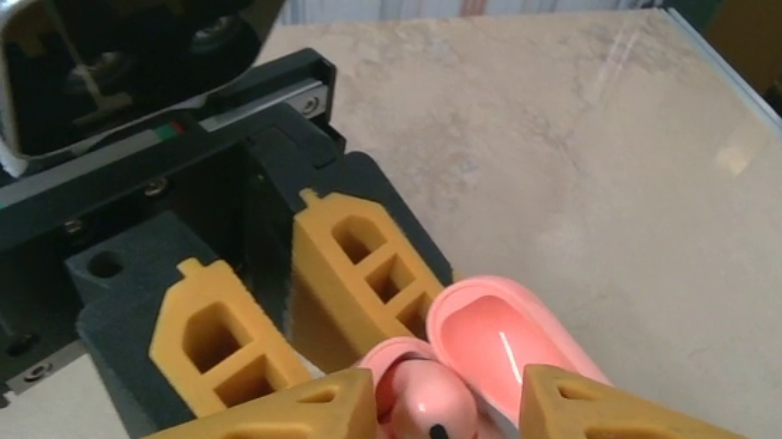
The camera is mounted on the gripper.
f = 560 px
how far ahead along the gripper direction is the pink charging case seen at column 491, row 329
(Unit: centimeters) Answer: ~1.3 centimeters
